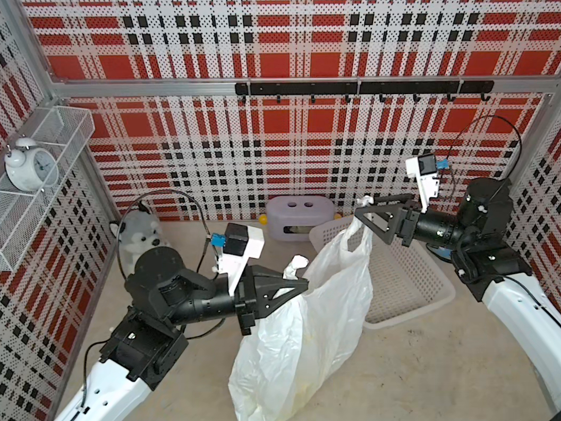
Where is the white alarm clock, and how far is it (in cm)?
(31, 168), 70.8 cm
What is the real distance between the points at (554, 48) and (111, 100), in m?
1.035
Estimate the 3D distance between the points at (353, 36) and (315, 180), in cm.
42.1
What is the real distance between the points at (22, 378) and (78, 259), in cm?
34.0
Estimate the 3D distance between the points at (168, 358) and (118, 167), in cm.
80.6
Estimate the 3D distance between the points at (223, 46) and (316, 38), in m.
0.206
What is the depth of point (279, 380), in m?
0.614
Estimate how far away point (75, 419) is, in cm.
43.0
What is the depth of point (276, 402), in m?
0.649
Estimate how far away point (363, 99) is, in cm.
96.6
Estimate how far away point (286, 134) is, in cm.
104.4
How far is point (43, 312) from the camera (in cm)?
90.2
